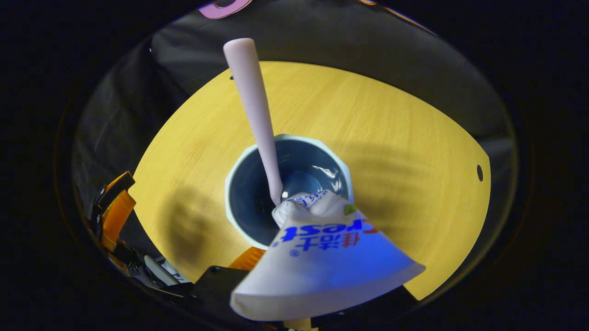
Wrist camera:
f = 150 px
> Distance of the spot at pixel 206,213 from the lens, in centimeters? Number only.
18.4
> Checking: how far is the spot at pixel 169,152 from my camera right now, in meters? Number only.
0.236
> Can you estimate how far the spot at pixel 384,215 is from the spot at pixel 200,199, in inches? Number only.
10.5
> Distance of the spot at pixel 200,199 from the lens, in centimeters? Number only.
19.2
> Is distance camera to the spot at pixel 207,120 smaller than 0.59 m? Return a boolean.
true
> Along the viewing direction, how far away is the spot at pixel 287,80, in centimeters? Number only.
26.2
